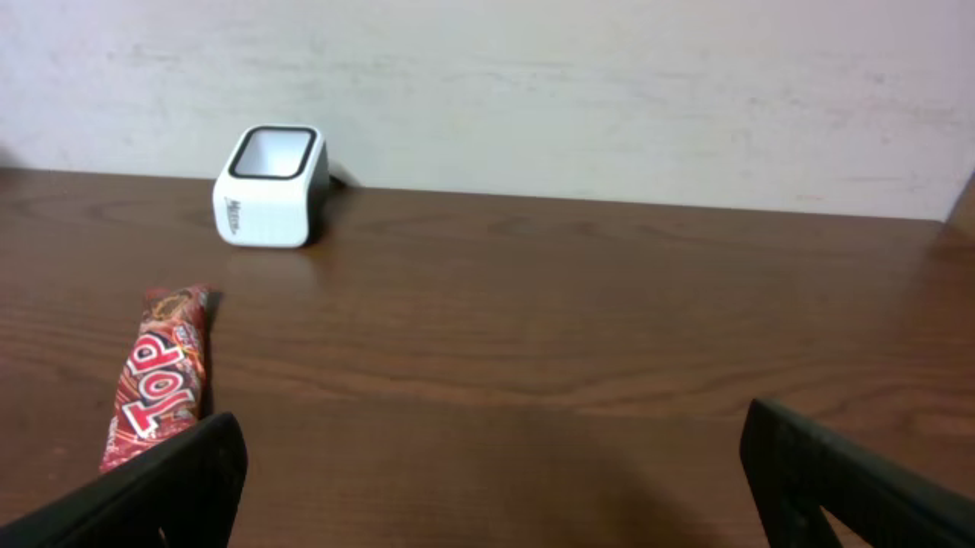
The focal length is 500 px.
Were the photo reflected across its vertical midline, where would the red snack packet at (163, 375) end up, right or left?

right

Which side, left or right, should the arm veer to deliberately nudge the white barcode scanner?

left

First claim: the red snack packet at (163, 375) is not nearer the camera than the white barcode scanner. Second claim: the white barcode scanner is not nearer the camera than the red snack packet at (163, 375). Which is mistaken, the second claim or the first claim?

the first claim

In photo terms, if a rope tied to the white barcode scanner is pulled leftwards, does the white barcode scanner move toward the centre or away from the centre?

away from the centre

